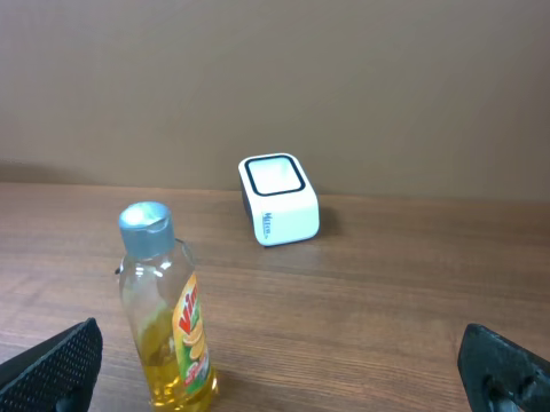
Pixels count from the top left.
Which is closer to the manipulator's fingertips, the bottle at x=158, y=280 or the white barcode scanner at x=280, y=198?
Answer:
the bottle
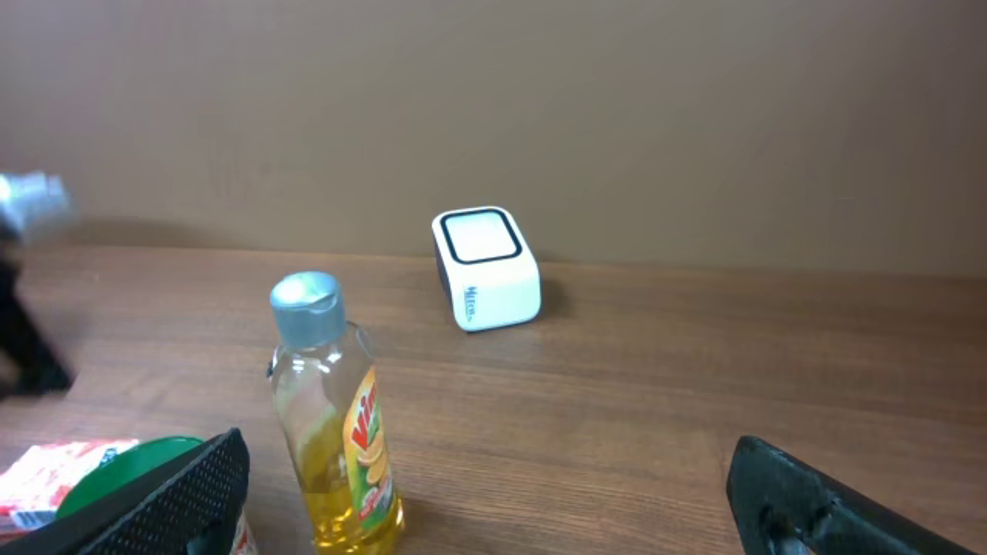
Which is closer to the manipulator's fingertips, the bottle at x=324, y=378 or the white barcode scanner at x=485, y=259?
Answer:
the bottle
